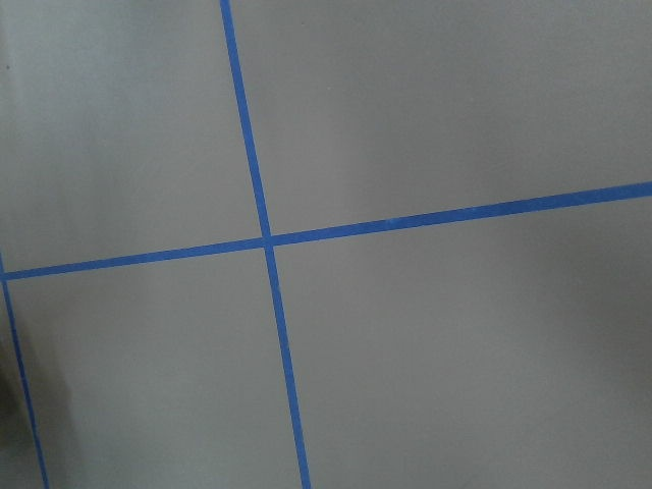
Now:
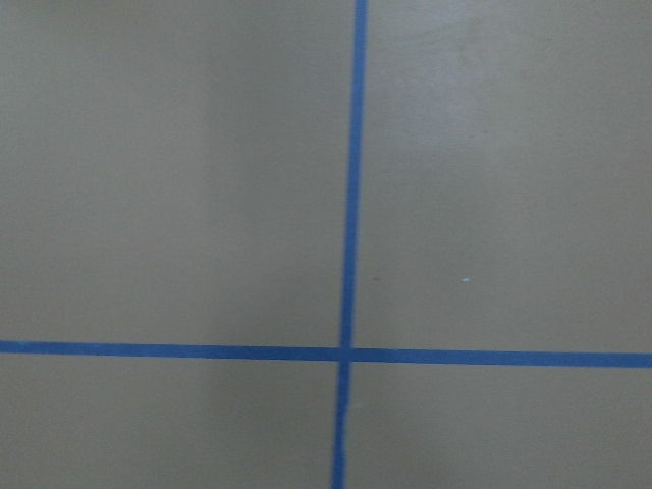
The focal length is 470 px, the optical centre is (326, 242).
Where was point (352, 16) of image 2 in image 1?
out of view
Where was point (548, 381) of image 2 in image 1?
out of view
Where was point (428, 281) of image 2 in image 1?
out of view
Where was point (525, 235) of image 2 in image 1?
out of view
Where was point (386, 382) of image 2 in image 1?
out of view
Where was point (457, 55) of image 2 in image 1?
out of view
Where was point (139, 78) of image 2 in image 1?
out of view
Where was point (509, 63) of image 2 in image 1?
out of view
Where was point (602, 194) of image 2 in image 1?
out of view
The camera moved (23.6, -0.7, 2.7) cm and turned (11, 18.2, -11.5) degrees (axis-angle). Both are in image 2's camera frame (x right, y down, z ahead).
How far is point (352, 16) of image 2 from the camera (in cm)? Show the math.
Match in image 1: out of view, so can't triangulate
Estimated depth ≈ 37.4 cm
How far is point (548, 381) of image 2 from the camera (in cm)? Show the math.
Match in image 1: out of view, so can't triangulate
Estimated depth ≈ 33.5 cm
